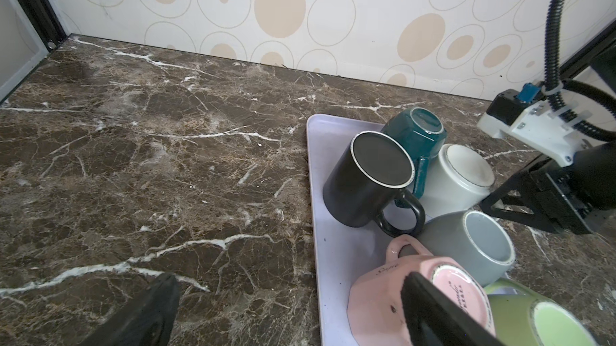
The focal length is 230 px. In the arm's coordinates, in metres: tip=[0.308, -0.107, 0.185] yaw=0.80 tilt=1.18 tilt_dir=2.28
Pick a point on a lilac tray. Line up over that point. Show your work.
Lilac tray: pixel (332, 260)
Going straight down, the gripper lands at: (246, 333)
Gap right in the picture ≈ 0.096 m
Gap up in the picture ≈ 0.070 m
Picture right, in the arm's axes = (cos(yaw), sin(yaw)) = (cos(0.80), sin(0.80)) = (0.697, 0.717)
Picture up, in the arm's axes = (-sin(yaw), cos(yaw)) = (-0.717, 0.697)
Move = gap right * picture right + gap up * picture up = 0.096 * (0.697, 0.717) + 0.070 * (-0.717, 0.697) = (0.017, 0.118) m
New position = tip + move = (0.308, -0.107) + (0.017, 0.118) = (0.325, 0.011) m
Distance to move = sqrt(0.017^2 + 0.118^2) = 0.119 m
Lined up already (within 0.02 m)? 0.119 >= 0.02, so no
